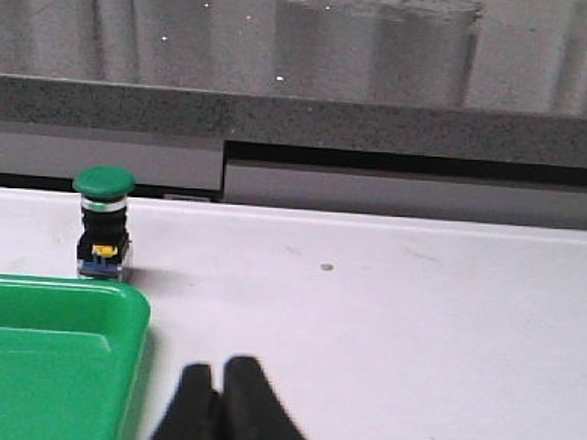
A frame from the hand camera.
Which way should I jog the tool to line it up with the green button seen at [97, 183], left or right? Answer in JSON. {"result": "left"}
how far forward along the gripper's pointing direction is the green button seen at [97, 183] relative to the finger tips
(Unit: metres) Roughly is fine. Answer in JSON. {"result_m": 0.34}
